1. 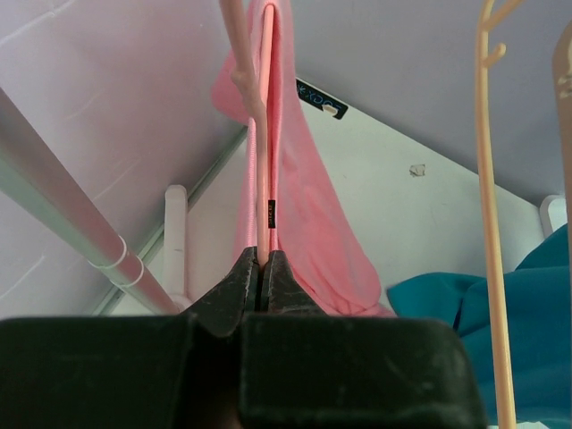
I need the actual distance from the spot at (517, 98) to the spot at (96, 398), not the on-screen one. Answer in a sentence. The distance is about 22.3 in.
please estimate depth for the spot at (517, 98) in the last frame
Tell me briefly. Roughly 18.0 in.
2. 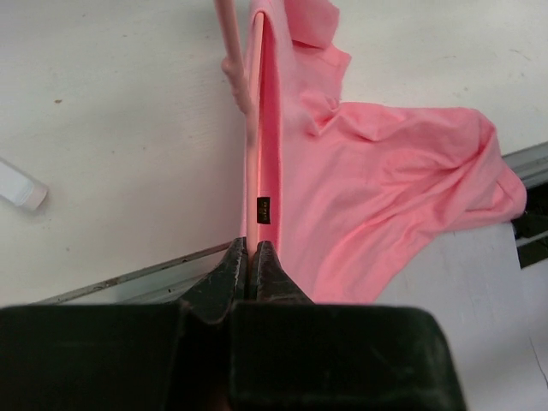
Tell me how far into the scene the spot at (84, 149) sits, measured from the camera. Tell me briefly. 14.9 in or so.
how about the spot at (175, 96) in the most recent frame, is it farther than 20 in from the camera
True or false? false
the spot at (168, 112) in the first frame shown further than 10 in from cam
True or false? true
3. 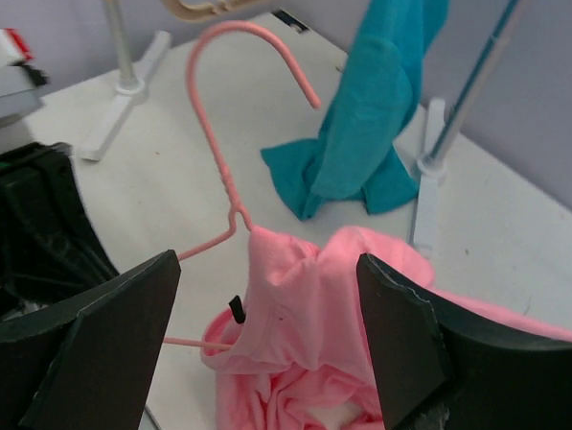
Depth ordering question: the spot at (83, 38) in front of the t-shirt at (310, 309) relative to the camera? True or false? false
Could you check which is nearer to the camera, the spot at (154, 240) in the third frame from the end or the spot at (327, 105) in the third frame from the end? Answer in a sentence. The spot at (154, 240) in the third frame from the end is closer.
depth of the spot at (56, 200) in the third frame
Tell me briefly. About 9.5 in from the camera.
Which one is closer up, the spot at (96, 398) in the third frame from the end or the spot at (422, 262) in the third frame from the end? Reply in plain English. The spot at (96, 398) in the third frame from the end, it seems.
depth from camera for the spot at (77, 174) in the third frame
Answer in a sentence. The spot at (77, 174) in the third frame sits about 23.9 in away.
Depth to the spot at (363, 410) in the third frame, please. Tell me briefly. Around 15.8 in.
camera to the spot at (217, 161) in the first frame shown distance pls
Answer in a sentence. I'd say 22.4 in.
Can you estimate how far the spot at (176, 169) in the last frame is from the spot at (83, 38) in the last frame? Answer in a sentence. They're about 13.4 in apart.
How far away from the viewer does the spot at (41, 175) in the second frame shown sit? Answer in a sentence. I'd estimate 14.6 in.
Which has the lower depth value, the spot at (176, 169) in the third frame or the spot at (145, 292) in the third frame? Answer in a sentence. It looks like the spot at (145, 292) in the third frame is nearer.
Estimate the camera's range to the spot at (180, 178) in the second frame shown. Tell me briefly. Estimated at 15.7 in.
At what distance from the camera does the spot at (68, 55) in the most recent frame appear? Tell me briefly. Close to 28.0 in.
